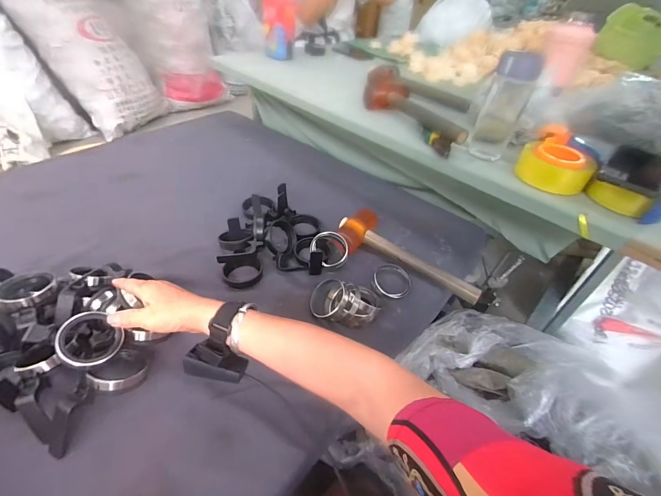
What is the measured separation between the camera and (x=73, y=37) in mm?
1715

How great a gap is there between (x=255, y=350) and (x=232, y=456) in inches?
5.86

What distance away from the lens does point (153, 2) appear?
170.7 centimetres

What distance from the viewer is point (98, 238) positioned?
0.653 meters

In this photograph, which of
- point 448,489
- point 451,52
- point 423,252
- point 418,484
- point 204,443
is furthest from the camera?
point 451,52

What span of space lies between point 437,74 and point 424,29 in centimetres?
58.2

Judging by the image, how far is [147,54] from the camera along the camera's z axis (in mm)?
1910

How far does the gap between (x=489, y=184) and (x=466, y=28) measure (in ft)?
3.663

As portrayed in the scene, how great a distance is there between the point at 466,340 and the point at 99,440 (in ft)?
2.199

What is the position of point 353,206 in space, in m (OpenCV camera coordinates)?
(0.057, -0.102, 0.788)

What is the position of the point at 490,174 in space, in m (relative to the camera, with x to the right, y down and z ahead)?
(0.300, -0.139, 0.608)

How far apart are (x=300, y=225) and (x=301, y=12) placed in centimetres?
105.7

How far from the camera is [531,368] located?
636mm

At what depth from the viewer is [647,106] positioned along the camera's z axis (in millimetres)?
663

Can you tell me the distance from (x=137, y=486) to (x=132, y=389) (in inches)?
4.47

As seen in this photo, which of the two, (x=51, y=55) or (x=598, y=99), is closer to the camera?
(x=598, y=99)

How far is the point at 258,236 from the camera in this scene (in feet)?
2.014

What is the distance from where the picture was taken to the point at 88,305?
0.475 metres

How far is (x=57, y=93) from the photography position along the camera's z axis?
5.828 ft

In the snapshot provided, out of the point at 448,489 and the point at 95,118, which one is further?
the point at 95,118

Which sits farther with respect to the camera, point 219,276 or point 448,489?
point 219,276

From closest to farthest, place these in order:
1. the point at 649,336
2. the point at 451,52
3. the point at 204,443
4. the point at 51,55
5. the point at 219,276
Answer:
the point at 204,443 < the point at 219,276 < the point at 649,336 < the point at 451,52 < the point at 51,55

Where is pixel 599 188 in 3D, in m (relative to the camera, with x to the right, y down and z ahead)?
(0.507, -0.112, 0.611)
